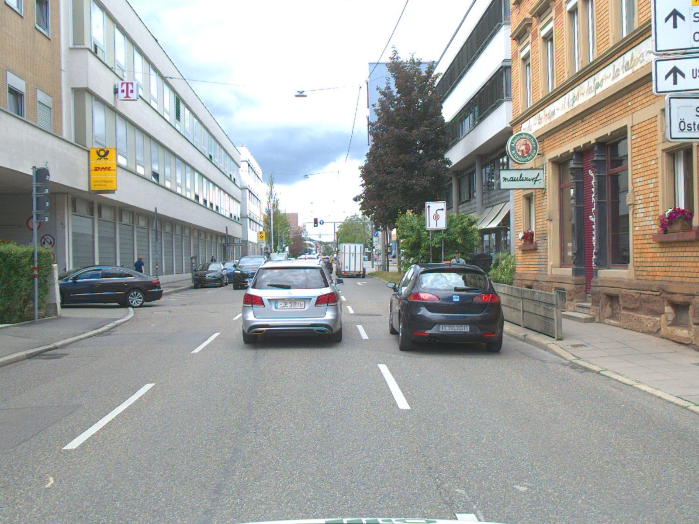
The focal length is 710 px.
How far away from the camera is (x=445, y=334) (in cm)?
1104

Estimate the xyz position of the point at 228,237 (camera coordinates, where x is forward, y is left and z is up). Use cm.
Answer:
(7729, 1325, 252)

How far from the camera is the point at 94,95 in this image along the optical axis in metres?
29.1

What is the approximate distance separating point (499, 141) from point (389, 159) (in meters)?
5.97

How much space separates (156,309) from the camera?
24016 mm

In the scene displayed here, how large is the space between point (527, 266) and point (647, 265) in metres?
7.51

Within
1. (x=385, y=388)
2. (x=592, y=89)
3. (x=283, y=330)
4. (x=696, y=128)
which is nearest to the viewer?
(x=385, y=388)

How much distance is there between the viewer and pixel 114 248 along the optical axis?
34336 millimetres

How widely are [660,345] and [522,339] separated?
9.45ft

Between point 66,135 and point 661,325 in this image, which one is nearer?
point 661,325

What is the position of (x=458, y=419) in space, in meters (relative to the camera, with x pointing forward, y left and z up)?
(6.88, -1.06, -1.46)

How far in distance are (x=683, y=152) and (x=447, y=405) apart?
7229 millimetres

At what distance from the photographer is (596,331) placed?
13229mm

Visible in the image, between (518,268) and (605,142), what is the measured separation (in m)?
6.65

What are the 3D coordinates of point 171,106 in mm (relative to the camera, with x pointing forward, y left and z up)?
(44441, 11280, 9370)

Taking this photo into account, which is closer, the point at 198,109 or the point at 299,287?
the point at 299,287

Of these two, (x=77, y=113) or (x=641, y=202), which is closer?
(x=641, y=202)

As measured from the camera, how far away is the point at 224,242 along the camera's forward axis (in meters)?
72.7

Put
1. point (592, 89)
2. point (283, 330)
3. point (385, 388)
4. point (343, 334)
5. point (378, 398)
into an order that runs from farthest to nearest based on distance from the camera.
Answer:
point (592, 89), point (343, 334), point (283, 330), point (385, 388), point (378, 398)

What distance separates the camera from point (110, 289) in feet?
79.1

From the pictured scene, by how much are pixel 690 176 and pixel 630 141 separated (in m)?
1.65

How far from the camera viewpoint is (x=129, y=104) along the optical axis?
1336 inches

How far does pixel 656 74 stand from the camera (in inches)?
376
